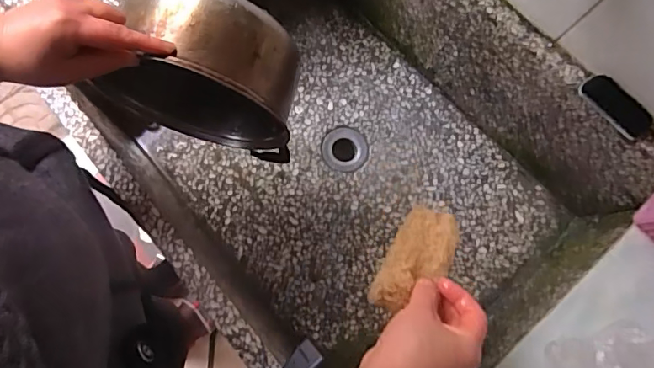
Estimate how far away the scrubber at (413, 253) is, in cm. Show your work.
Endpoints: (441, 211), (390, 315)
Actual size: about 11.0 cm
Apparent size = sqrt((441 - 390)^2 + (315 - 211)^2) = 116 px
Focal length: about 500 px
Depth = focal length * actual size / apparent size = 500 * 11.0 / 116 = 47.4 cm
